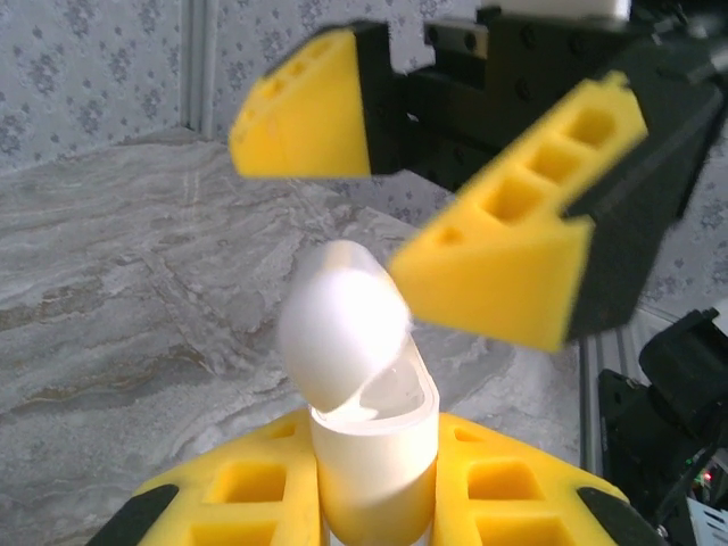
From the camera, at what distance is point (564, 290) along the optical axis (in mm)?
87

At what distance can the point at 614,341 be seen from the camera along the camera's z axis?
1.903 ft

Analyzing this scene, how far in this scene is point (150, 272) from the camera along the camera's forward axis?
459 millimetres

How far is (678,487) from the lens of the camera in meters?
0.385

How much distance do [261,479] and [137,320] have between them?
0.389 m

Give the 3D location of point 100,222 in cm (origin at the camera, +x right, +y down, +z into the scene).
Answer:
(-30.5, -5.8, 50.2)

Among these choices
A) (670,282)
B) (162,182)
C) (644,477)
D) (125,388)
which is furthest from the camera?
(670,282)

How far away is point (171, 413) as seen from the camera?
0.342m

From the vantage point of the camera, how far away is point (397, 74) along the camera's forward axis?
185mm

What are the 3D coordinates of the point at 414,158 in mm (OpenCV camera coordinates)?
(20, -52, 200)

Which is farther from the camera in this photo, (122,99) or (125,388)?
(122,99)

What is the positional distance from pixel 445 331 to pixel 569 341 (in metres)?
0.411

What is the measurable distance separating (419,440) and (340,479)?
0.52 inches

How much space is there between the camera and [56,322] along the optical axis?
1.250ft

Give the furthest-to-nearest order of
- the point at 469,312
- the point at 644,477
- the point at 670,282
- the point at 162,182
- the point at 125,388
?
the point at 670,282
the point at 162,182
the point at 644,477
the point at 125,388
the point at 469,312

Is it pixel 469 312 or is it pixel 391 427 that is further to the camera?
pixel 469 312

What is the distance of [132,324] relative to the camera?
15.75 inches

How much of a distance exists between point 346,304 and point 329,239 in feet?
1.755

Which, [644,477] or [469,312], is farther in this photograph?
[644,477]

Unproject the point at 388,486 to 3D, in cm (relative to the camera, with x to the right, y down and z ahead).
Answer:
(0.3, 3.2, 6.6)

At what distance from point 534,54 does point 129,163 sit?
0.634 metres

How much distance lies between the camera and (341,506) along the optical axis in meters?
0.068

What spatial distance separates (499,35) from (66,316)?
41.2cm
